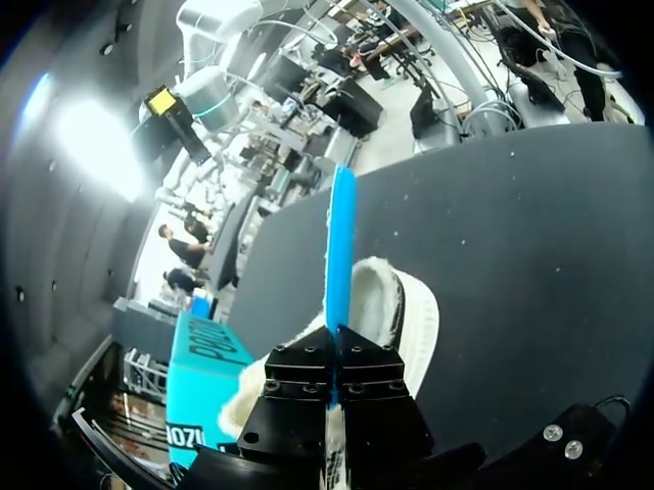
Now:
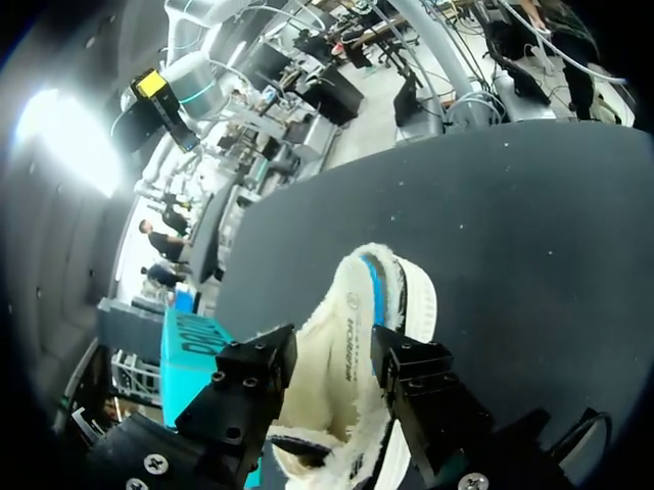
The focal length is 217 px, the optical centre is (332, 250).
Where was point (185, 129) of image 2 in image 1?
[198, 143]
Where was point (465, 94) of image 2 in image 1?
[480, 104]
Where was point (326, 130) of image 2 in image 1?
[346, 142]
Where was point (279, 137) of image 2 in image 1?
[300, 149]
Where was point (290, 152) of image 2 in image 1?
[311, 164]
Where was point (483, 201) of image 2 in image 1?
[489, 213]
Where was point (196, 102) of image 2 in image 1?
[212, 115]
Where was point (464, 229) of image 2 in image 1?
[468, 243]
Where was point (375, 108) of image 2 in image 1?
[395, 120]
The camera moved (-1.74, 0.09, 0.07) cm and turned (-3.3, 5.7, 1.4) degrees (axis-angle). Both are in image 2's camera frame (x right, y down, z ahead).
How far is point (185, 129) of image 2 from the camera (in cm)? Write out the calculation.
Match in image 1: (198, 143)
Lens distortion: too large to triangulate
Depth ~ 20.4 cm
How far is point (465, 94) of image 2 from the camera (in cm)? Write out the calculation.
Match in image 1: (480, 104)
Lens distortion: too large to triangulate
Depth ~ 57.9 cm
